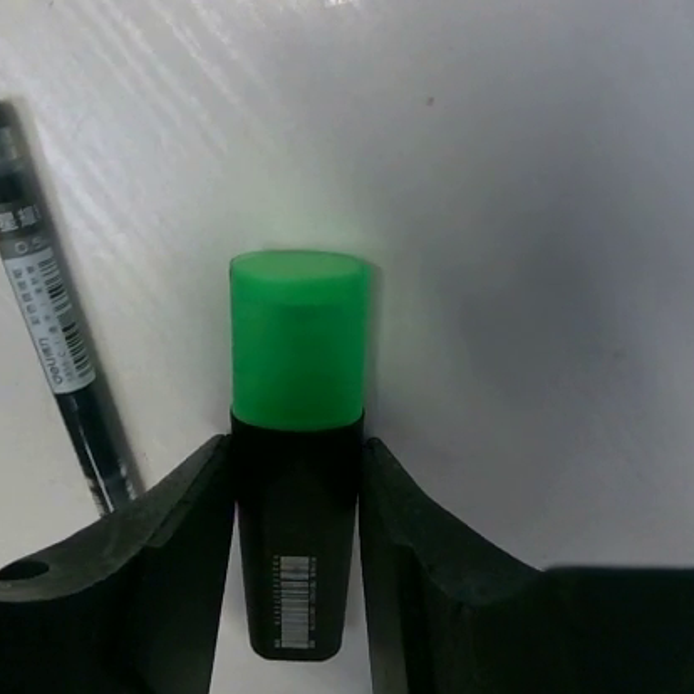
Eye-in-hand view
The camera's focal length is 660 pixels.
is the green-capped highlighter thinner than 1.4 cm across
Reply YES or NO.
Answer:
NO.
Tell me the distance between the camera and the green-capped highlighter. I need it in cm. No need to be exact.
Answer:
Approximately 12 cm.
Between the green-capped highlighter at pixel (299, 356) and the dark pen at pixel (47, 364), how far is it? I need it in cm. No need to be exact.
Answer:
Approximately 6 cm.
